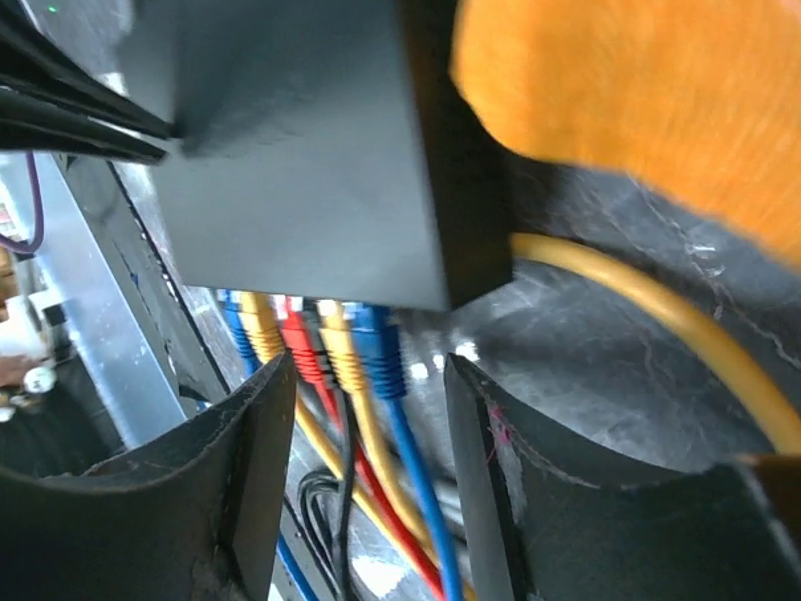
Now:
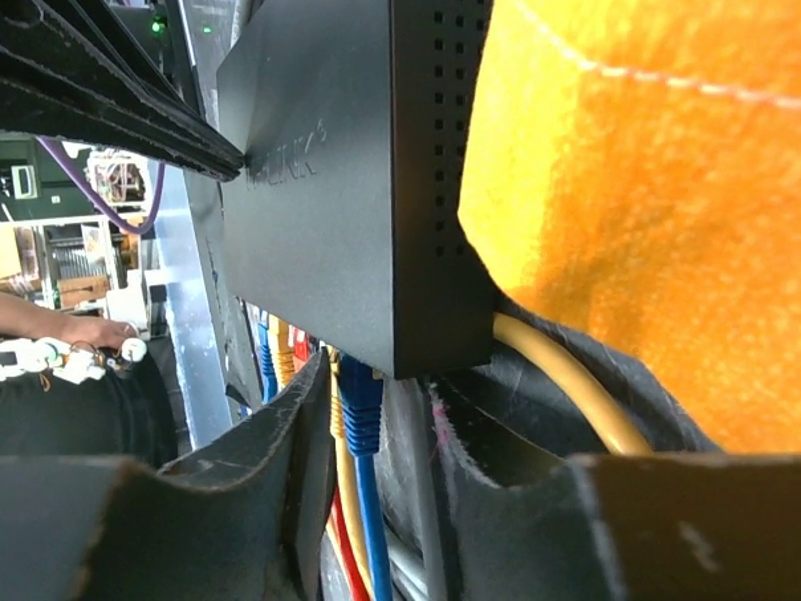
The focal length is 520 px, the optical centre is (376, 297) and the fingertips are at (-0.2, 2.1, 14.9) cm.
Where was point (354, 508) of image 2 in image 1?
[386, 458]
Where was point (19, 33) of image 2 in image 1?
out of view
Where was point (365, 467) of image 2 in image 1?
[397, 412]
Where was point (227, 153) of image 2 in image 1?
[157, 134]
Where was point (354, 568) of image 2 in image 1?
[398, 523]
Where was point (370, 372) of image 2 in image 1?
[386, 320]
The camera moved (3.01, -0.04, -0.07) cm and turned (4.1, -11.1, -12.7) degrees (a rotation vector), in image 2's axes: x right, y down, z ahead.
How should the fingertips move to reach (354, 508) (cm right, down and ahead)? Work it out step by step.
In image 1: (386, 458)
Lens distortion: small
With the camera's turn undone = (386, 458) rotated by (-4.1, 11.1, 12.7) degrees = (447, 512)
Shift in x = 447 - 354 = 93 px
Pixels from centre = 447 - 376 = 71 px
Depth = (focal length · move right - pixels from centre · move ahead) / shift = (520 · 3.01 - 71 · (-0.07)) / 93 = (1565.2 - (-4.97)) / 93 = 1570.17 / 93 = 16.9 cm
Right of the camera = (x - centre x) · depth / focal length = (354 - 376) · 16.9 / 520 = -0.7 cm
Down from the camera = (y - centre y) · depth / focal length = (508 - 297) · 16.9 / 520 = 6.9 cm
Offset = (right, down, depth) - fingertips = (-0.7, 6.9, 16.9) - (-0.2, 2.1, 14.9) = (-0.5, 4.8, 2.0) cm
Between the fingers? no
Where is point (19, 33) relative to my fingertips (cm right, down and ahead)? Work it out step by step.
In image 1: out of view, so can't triangulate
Depth by eye ≈ 13.1 cm
Right of the camera = (x - centre x) · depth / focal length = (19 - 376) · 13.1 / 520 = -9.0 cm
Down from the camera = (y - centre y) · depth / focal length = (33 - 297) · 13.1 / 520 = -6.7 cm
Offset = (right, down, depth) - fingertips = (-9.0, -6.7, 13.1) - (-0.2, 2.1, 14.9) = (-8.8, -8.8, -1.8) cm
Between the fingers? no
